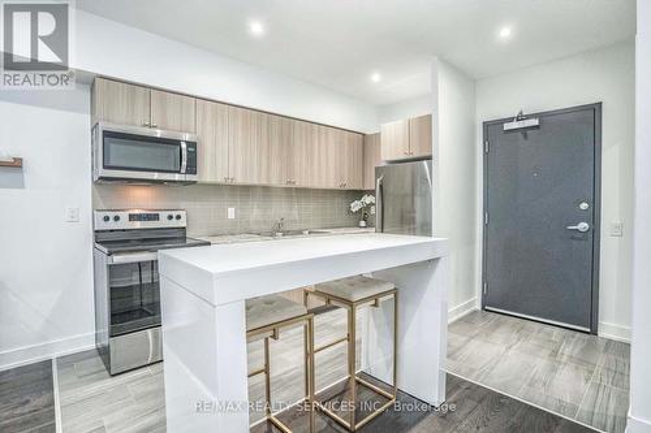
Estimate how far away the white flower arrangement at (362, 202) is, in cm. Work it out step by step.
Endpoints: (349, 204), (375, 201)
Actual span: about 35.3 cm
Apparent span = sqrt((375 - 349)^2 + (204 - 201)^2) = 26 px
Focal length: about 330 px
Depth = focal length * actual span / apparent span = 330 * 35.3 / 26 = 448.0 cm
